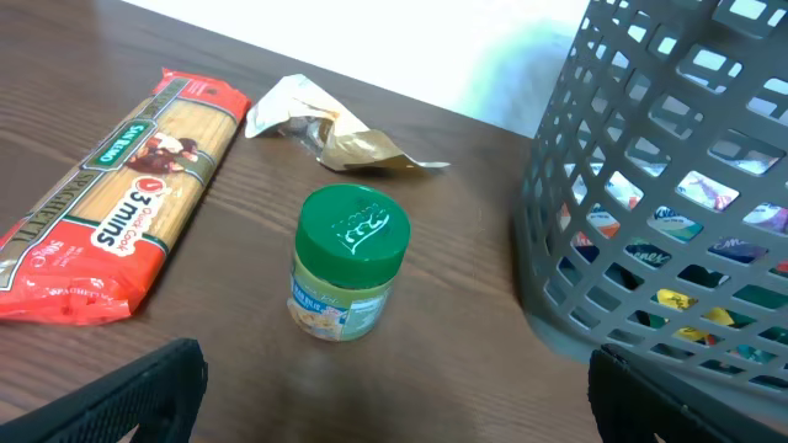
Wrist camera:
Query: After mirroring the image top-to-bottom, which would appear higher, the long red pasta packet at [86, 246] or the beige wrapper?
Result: the long red pasta packet
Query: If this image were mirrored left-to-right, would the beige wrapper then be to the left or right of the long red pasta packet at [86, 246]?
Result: left
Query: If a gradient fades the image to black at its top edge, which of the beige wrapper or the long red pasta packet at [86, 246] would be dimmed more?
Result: the beige wrapper
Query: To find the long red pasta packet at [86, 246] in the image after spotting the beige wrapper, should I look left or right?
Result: left
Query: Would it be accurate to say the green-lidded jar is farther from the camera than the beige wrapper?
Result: no
